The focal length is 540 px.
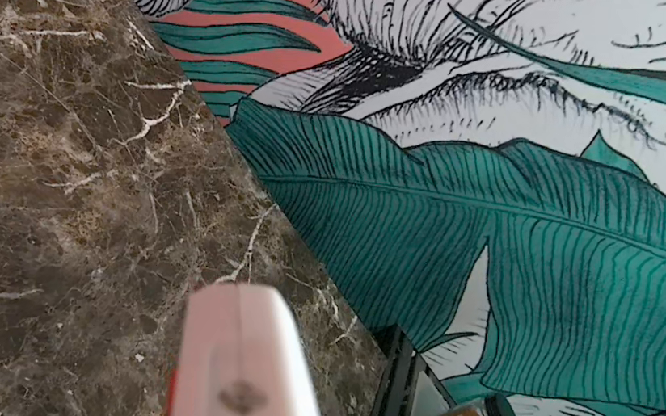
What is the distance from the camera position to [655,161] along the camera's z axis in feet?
2.115

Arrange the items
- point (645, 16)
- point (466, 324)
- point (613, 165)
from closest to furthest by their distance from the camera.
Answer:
point (645, 16)
point (613, 165)
point (466, 324)

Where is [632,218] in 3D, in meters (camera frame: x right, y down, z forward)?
(0.315, 0.014, 0.667)

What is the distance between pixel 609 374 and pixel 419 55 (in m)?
0.433

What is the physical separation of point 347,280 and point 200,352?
707mm

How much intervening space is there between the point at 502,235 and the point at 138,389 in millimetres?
482

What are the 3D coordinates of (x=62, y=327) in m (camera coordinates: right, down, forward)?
(-0.191, 0.079, 0.351)

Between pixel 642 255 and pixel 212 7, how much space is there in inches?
22.63

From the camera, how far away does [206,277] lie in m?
0.502

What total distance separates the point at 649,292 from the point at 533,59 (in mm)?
282

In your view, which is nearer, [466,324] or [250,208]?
[250,208]

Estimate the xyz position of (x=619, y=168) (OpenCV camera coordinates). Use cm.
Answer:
(29.5, -3.6, 65.4)

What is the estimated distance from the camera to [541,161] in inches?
26.39

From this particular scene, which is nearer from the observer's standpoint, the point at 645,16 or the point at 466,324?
the point at 645,16

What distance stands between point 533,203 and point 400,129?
0.563ft

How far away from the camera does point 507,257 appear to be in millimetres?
714

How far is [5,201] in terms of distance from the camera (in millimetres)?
361

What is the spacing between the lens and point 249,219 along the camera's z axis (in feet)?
2.006

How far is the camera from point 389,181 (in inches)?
28.24

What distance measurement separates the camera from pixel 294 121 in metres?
0.724

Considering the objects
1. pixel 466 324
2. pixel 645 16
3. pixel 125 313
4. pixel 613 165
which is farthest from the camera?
pixel 466 324

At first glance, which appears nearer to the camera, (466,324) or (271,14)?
(271,14)

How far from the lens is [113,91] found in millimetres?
526
